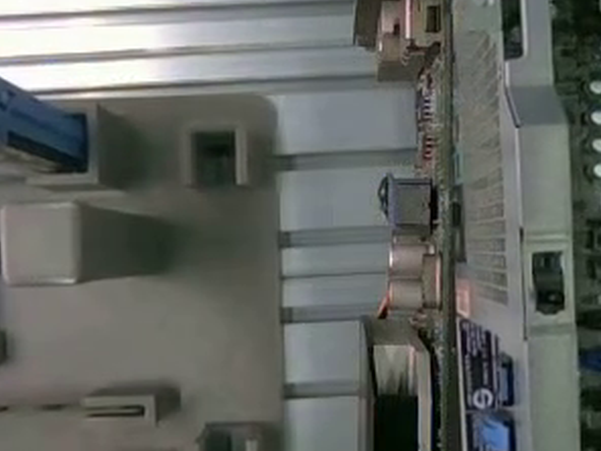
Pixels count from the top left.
the surface at x=98, y=261 depth (from camera): 30.5cm
the surface at x=106, y=299 z-depth: 42.1cm
the surface at x=141, y=3 camera range: 43.1cm
sensor-to-surface at x=171, y=275 distance: 42.0cm
